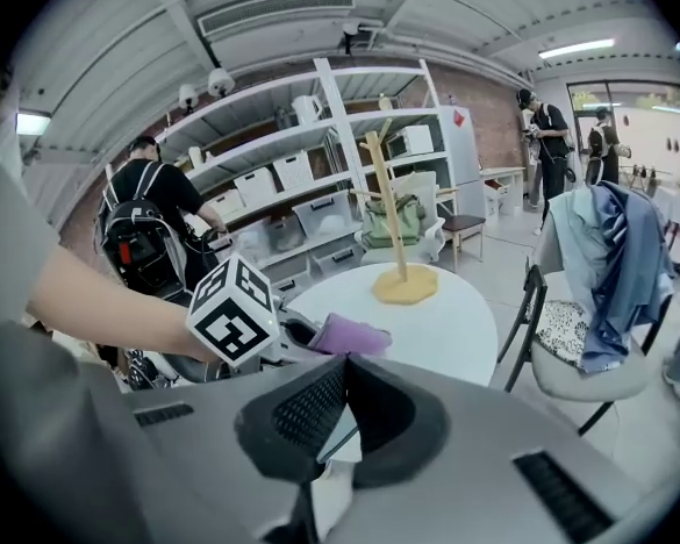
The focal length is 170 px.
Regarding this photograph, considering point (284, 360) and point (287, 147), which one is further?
point (287, 147)

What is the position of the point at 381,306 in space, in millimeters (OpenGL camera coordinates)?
(91, -76, -375)

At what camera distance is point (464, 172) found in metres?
1.47

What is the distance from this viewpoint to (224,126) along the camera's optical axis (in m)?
1.14

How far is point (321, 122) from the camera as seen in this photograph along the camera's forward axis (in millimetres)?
1045

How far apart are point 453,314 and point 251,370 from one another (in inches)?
12.75

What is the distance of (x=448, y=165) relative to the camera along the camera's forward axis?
137.6cm

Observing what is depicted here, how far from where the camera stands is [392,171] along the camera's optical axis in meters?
1.23

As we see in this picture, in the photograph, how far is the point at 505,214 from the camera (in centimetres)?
206.8

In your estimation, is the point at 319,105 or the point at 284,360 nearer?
the point at 284,360

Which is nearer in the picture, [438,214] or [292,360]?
[292,360]

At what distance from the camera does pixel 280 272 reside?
1.37 metres

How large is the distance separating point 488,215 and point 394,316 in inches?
101.28

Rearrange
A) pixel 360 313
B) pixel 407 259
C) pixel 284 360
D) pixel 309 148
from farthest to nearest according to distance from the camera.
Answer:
pixel 309 148, pixel 407 259, pixel 360 313, pixel 284 360

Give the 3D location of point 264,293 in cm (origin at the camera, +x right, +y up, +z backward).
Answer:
(-8.3, -2.4, -18.6)

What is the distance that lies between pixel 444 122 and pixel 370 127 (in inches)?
28.73

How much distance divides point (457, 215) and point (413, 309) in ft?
5.41

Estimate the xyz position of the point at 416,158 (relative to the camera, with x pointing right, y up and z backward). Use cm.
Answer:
(66.9, 100.4, -130.2)

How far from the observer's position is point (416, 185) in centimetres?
111.4

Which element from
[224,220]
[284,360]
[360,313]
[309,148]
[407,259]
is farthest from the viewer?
[309,148]

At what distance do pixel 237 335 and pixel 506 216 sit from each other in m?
3.34

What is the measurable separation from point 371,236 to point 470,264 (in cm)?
102.8

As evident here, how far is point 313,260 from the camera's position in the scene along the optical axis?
145.6 centimetres
